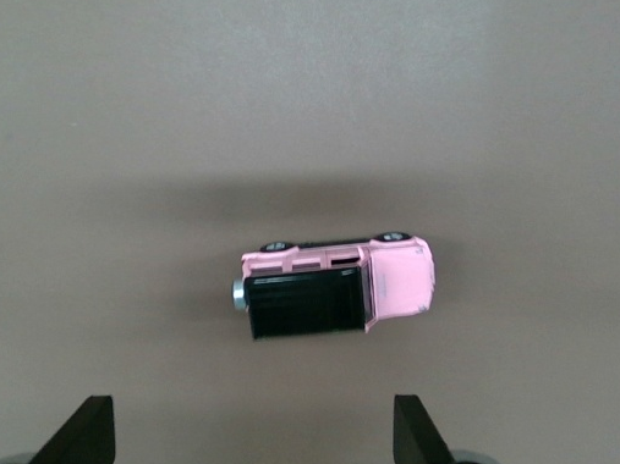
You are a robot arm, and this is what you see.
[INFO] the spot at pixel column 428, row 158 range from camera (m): 0.319
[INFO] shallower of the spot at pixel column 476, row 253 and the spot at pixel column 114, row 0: spot at pixel column 114, row 0
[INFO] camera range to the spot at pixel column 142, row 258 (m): 0.335
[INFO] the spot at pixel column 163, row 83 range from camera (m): 0.303
